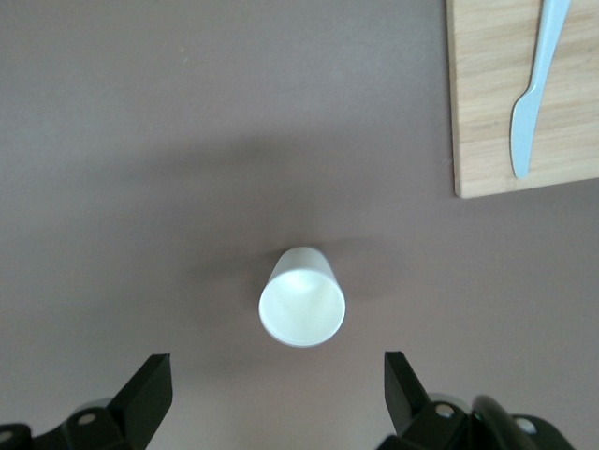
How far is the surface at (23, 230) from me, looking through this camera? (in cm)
Approximately 38.0 cm

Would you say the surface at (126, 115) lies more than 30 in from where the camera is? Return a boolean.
False

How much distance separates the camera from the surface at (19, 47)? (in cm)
Approximately 32.4 cm

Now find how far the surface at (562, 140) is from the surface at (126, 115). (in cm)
Approximately 41.4 cm

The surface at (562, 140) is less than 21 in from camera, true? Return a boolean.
True

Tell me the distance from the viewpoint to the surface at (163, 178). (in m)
Approximately 0.363 m

